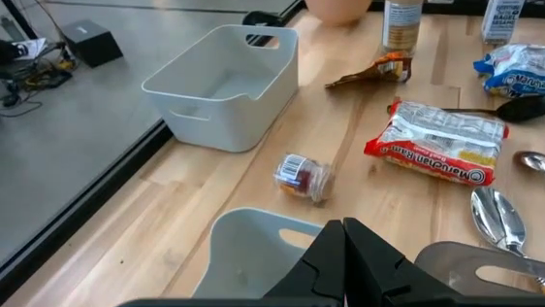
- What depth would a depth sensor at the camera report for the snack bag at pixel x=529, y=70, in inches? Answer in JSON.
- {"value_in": 14.8}
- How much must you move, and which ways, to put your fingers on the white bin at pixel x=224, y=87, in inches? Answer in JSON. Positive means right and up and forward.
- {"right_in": -6.0, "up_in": 0.7, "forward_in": 16.5}
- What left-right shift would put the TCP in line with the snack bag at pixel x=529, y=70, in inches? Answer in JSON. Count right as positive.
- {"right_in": 9.9}
